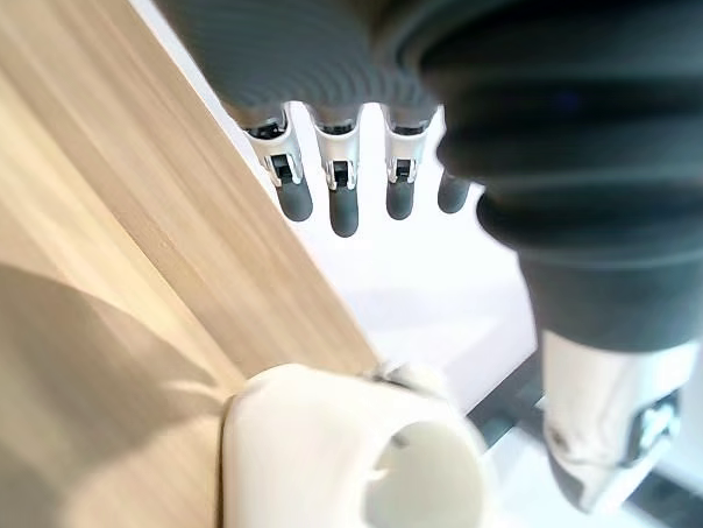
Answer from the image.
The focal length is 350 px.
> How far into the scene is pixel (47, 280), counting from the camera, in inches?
4.2
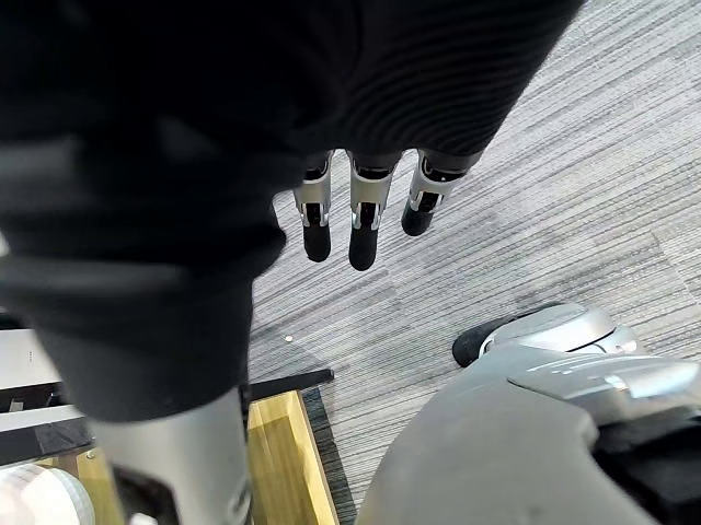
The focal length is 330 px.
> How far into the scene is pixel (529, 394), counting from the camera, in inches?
4.1
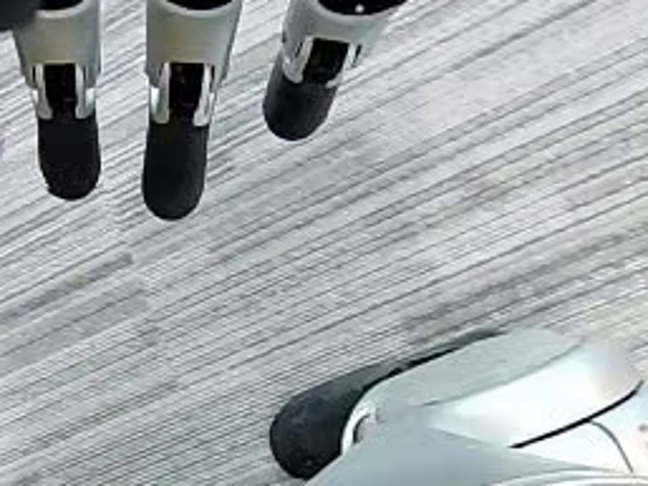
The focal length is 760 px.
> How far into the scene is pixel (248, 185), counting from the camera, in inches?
23.9
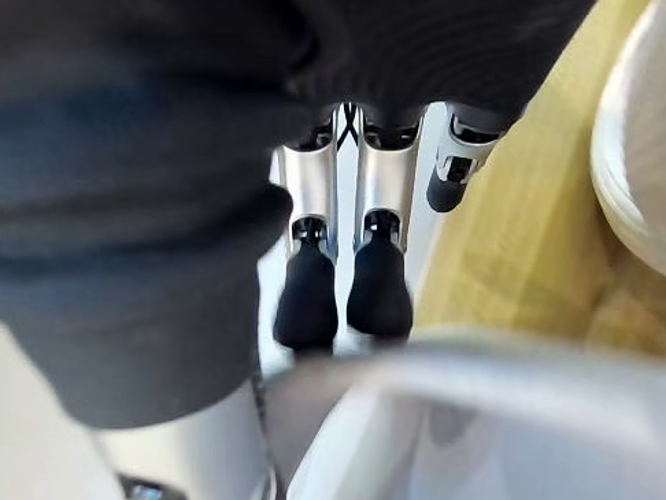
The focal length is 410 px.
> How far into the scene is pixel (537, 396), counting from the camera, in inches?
5.3
